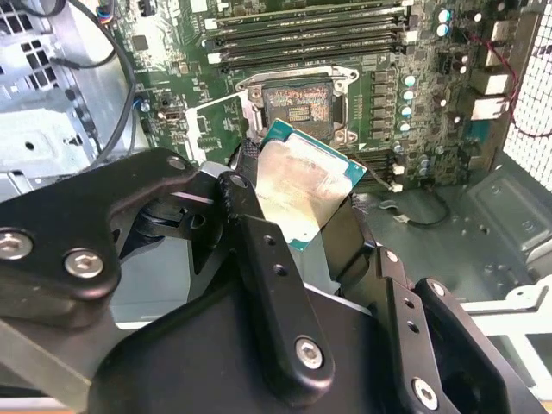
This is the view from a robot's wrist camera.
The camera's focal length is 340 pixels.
Operator: What's the depth to the cpu at (x=302, y=185)?
A: 14 cm B: 7 cm C: 4 cm
Robot: A
Operator: Of the spot at pixel (x=210, y=96) and the spot at pixel (x=40, y=104), which is a longer way from the camera?
A: the spot at pixel (x=40, y=104) B: the spot at pixel (x=210, y=96)
Robot: B
Operator: Find the distance between the spot at pixel (x=221, y=21) and the camera.
A: 13 cm B: 6 cm C: 25 cm
Robot: C
Operator: Find the depth of the spot at pixel (x=475, y=398).
A: 4 cm B: 8 cm C: 6 cm D: 3 cm
Robot: B
